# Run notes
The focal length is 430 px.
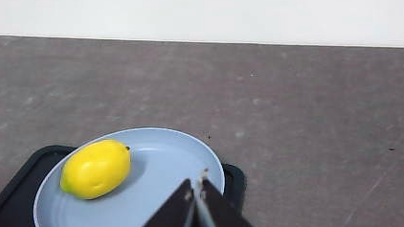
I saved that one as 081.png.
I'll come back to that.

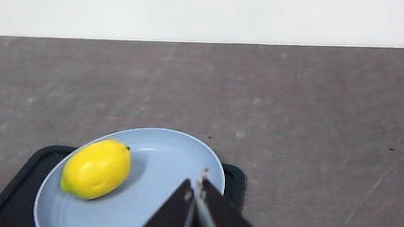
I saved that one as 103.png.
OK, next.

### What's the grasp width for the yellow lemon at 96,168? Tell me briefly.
The true width of the yellow lemon at 96,168 is 0.055 m.

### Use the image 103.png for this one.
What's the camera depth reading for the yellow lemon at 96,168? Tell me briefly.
From the lens, the yellow lemon at 96,168 is about 0.449 m away.

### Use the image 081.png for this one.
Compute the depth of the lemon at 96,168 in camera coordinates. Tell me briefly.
The lemon at 96,168 sits 0.448 m from the camera.

